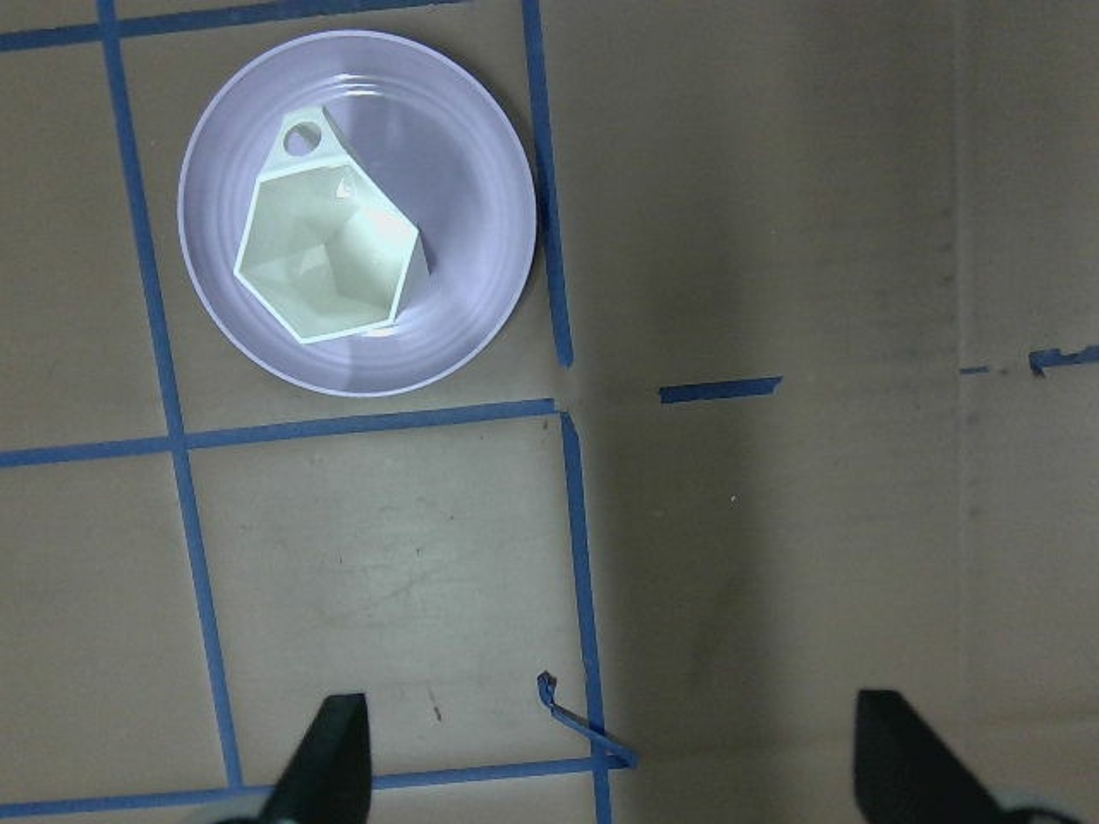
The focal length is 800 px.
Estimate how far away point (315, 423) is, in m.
0.485
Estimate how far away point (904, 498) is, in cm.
49.3
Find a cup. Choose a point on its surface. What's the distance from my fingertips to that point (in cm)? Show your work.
Where the fingertips would meet: pixel (615, 700), depth ≈ 16.0 cm
Cup: pixel (327, 258), depth ≈ 46.2 cm
Ahead = object depth − fingertip depth = 46.2 − 16.0 = 30.2 cm
Right of the fingertips ≈ -14.4 cm
Down from the fingertips ≈ -14.9 cm
Distance = √(ahead² + right² + down²) = √(30.2² + (-14.4)² + (-14.9)²) = 36.6 cm
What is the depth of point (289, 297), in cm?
46.0
